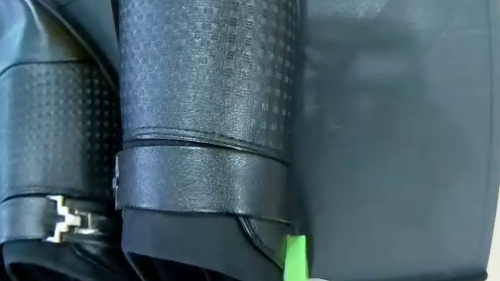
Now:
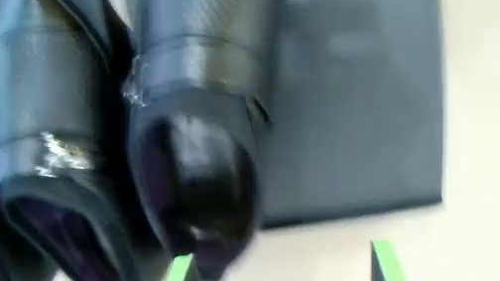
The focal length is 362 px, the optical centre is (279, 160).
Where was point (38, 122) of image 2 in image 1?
[43, 178]
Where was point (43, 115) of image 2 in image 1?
[49, 169]
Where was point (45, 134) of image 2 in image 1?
[51, 193]
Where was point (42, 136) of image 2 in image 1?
[48, 195]
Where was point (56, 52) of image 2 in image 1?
[65, 91]
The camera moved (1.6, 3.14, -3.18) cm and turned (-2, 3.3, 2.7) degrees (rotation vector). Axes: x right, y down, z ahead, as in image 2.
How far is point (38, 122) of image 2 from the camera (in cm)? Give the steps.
Match in image 1: (43, 178)
Lens distortion: too large to triangulate
Depth by eye ≈ 17.9 cm
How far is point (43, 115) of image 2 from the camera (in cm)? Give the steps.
Match in image 1: (49, 169)
Lens distortion: too large to triangulate
Depth by eye ≈ 18.1 cm
